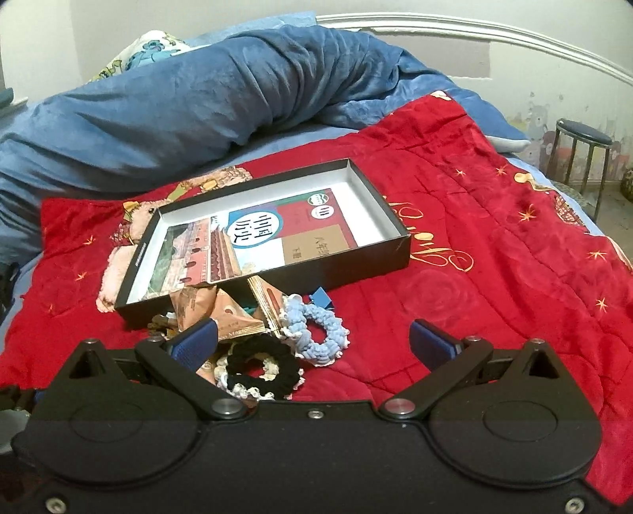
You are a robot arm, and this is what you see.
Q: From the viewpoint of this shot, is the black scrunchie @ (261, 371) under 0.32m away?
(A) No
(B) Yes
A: B
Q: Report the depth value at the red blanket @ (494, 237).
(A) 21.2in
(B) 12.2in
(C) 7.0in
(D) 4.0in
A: B
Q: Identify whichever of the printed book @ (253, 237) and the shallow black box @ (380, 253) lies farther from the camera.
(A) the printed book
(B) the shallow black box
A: A
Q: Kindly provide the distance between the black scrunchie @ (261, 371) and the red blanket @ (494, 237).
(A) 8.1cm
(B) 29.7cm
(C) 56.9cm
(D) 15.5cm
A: B
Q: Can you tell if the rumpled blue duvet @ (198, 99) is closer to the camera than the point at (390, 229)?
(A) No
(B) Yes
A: A
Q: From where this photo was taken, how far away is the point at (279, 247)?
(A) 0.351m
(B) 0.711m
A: A
